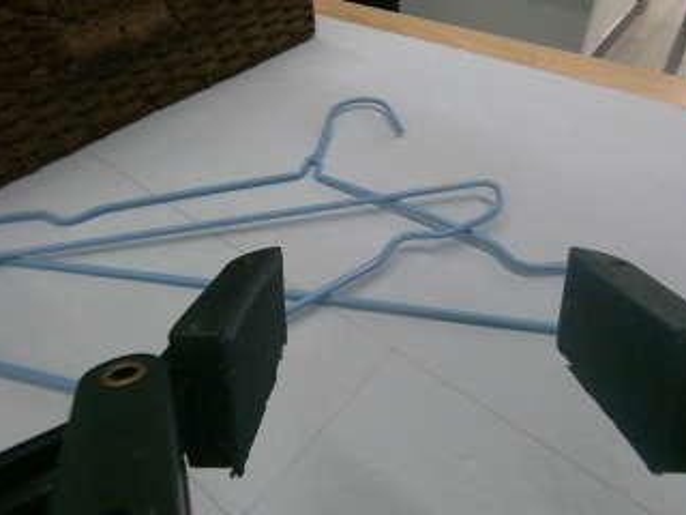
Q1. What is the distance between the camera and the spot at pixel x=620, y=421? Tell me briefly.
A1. Depth: 8.0 cm.

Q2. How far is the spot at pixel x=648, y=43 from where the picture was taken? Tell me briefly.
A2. Around 163.9 cm.

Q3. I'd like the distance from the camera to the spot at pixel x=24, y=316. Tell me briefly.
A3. Its depth is about 24.7 cm.

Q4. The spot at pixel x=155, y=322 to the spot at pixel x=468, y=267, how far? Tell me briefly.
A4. Roughly 16.0 cm.

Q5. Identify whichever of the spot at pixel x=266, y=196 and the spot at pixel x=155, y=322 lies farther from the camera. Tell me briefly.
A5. The spot at pixel x=266, y=196 is more distant.

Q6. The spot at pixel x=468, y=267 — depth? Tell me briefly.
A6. The camera is 23.9 cm from the spot at pixel x=468, y=267.

